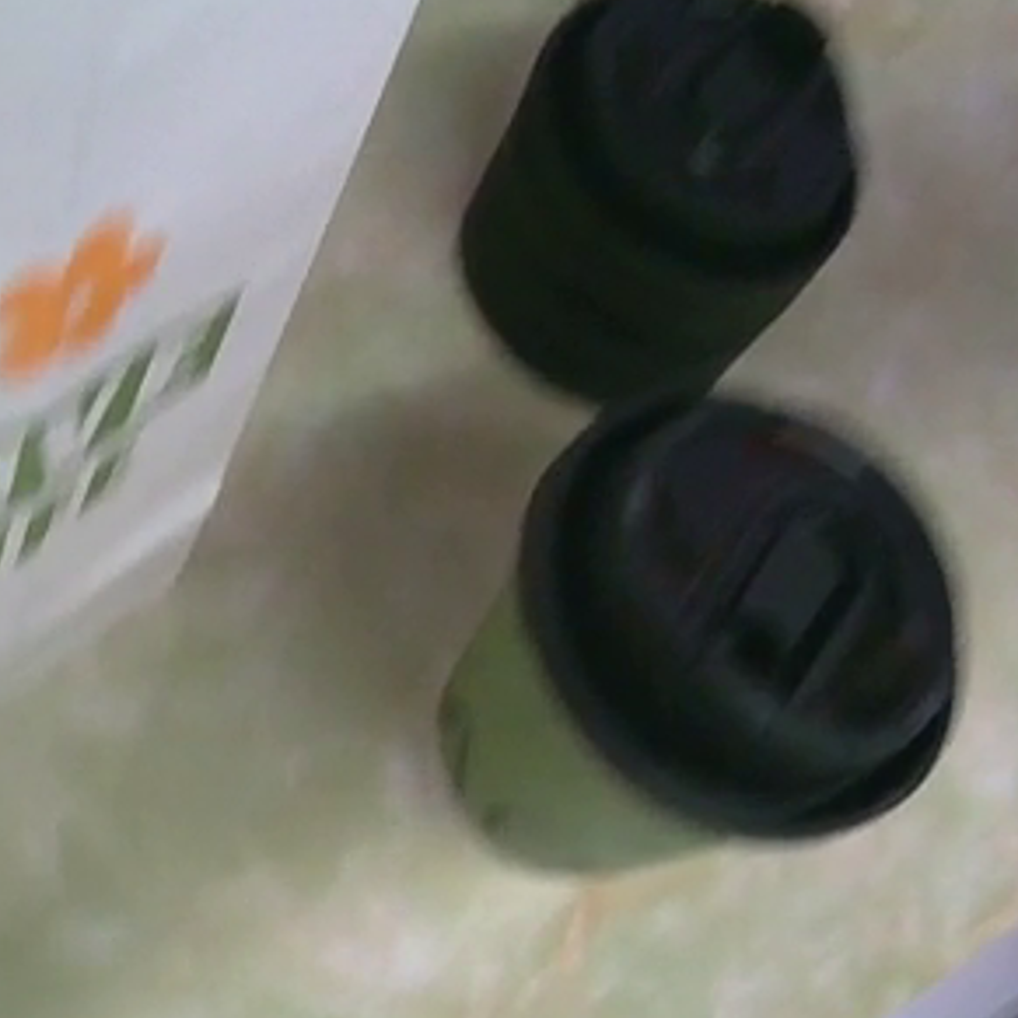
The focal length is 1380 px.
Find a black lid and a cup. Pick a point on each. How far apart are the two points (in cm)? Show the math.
Black lid: pixel (701, 96), depth ~ 32.7 cm
Cup: pixel (708, 659), depth ~ 22.8 cm
Gap across the image ~ 13.5 cm
Depth gap = 32.7 - 22.8 = 9.9 cm
Distance = sqrt(gap across the image**2 + depth gap**2) = sqrt(13.5**2 + 9.9**2) = 16.7 cm
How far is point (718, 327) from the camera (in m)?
0.35
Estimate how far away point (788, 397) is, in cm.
41.9
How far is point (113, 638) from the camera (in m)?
0.32
